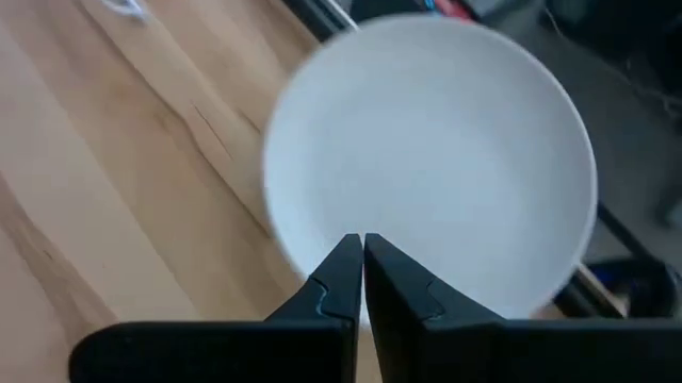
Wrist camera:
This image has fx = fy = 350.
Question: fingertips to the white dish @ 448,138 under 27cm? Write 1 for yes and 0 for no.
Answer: 1

